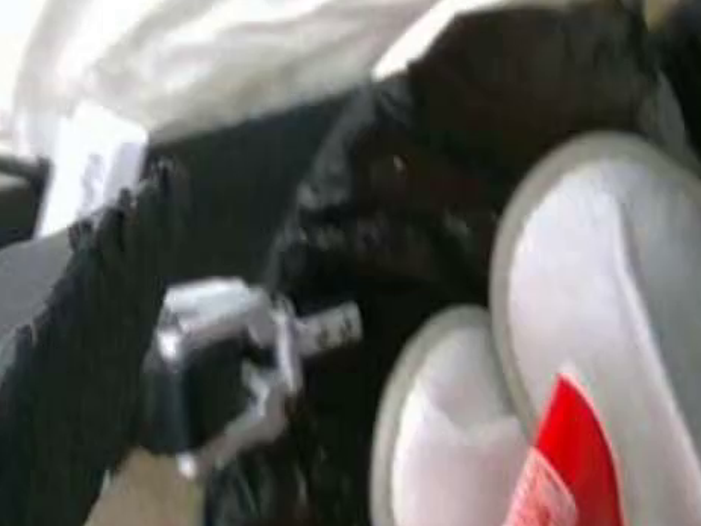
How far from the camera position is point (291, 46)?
0.363 m

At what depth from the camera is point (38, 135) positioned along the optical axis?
423mm

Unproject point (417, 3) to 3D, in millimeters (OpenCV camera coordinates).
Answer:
(31, -90, 330)

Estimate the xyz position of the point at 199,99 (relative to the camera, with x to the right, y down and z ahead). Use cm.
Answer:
(-7.8, -6.6, 39.7)

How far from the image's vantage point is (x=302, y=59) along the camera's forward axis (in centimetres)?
36.8

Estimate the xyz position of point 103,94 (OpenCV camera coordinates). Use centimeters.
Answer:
(-12.8, -6.8, 39.9)

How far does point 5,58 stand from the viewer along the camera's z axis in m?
0.401

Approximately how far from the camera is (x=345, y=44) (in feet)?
1.166

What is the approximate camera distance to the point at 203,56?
0.377m

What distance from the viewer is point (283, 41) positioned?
36.3 cm

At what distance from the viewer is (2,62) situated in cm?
40.3

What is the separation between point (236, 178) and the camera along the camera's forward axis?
419 millimetres
